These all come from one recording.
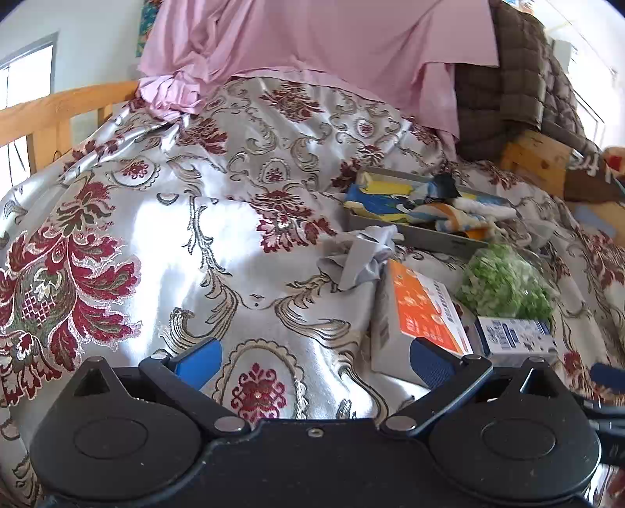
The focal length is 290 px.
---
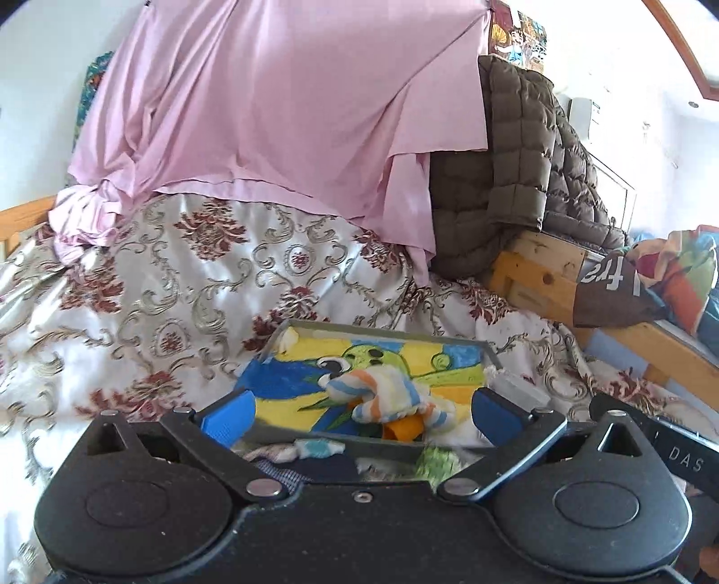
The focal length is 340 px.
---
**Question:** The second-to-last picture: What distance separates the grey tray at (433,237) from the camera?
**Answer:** Depth: 394 mm.

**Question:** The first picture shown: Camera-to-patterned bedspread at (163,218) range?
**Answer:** That's 227 mm.

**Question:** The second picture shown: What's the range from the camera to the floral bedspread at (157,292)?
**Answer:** Around 479 mm.

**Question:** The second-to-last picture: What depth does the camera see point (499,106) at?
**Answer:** Approximately 670 mm.

